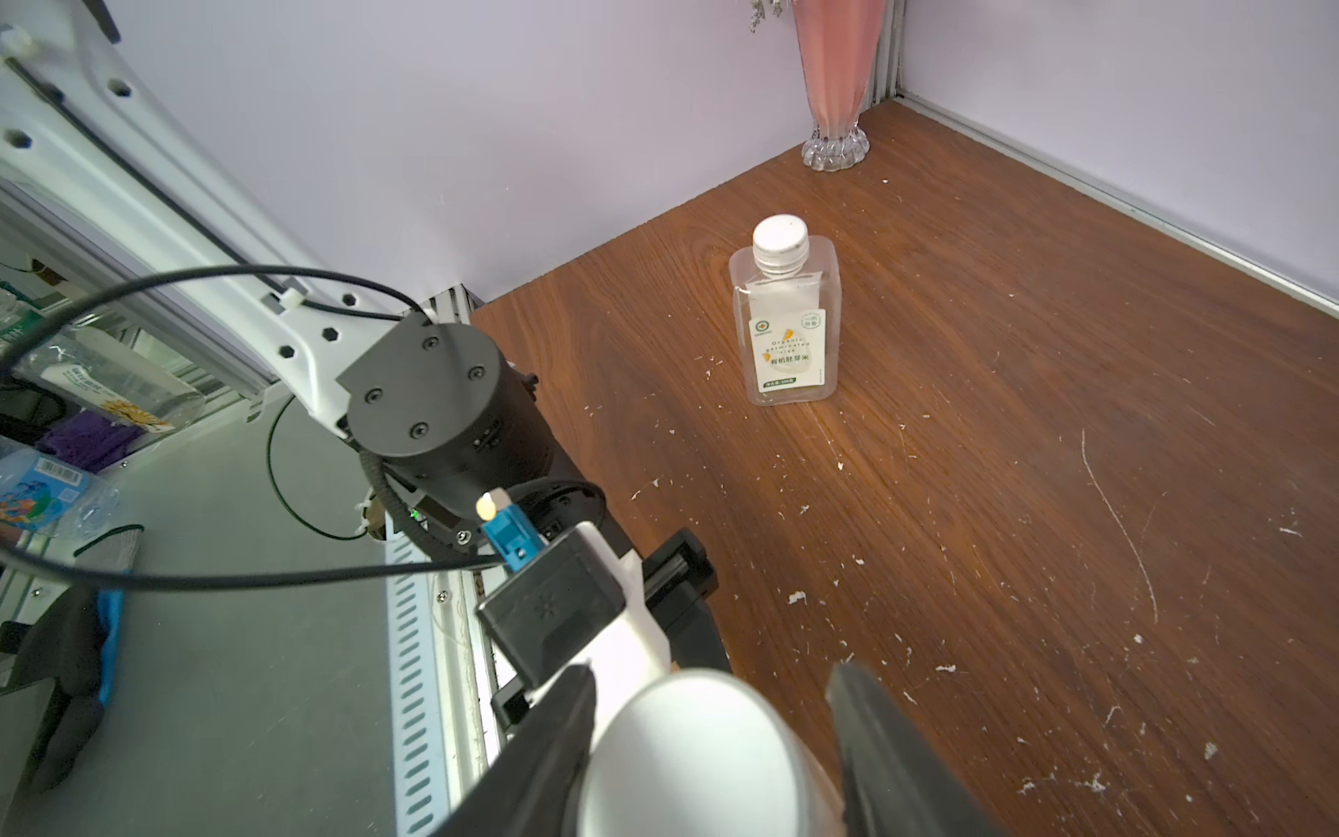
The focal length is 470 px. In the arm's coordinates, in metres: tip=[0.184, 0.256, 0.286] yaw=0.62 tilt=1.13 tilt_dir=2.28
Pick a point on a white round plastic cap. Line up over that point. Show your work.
White round plastic cap: pixel (694, 768)
Where the gripper would land: (695, 689)
Gap right in the picture ≈ 0.002 m
Gap up in the picture ≈ -0.014 m
Picture right, in the arm's axes = (cos(yaw), sin(yaw)) = (cos(0.62), sin(0.62)) = (0.814, 0.581)
Picture up, in the arm's axes = (-sin(yaw), cos(yaw)) = (-0.581, 0.814)
Move = gap right * picture right + gap up * picture up = 0.002 * (0.814, 0.581) + (-0.014) * (-0.581, 0.814) = (0.010, -0.010) m
Target = tip + move = (0.184, 0.256) + (0.010, -0.010) = (0.194, 0.246) m
Length of the move = sqrt(0.010^2 + (-0.010)^2) = 0.014 m
Lined up before the move (within 0.02 m)? 0.014 < 0.02, so yes
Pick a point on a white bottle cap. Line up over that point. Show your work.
White bottle cap: pixel (783, 234)
Where the gripper would land: (695, 689)
Gap right in the picture ≈ 0.045 m
Gap up in the picture ≈ 0.286 m
Picture right, in the arm's axes = (cos(yaw), sin(yaw)) = (cos(0.62), sin(0.62)) = (0.814, 0.581)
Picture up, in the arm's axes = (-sin(yaw), cos(yaw)) = (-0.581, 0.814)
Move = gap right * picture right + gap up * picture up = 0.045 * (0.814, 0.581) + 0.286 * (-0.581, 0.814) = (-0.130, 0.259) m
Target = tip + move = (0.184, 0.256) + (-0.130, 0.259) = (0.054, 0.515) m
Length of the move = sqrt((-0.130)^2 + 0.259^2) = 0.290 m
Lined up before the move (within 0.02 m)? 0.290 >= 0.02, so no
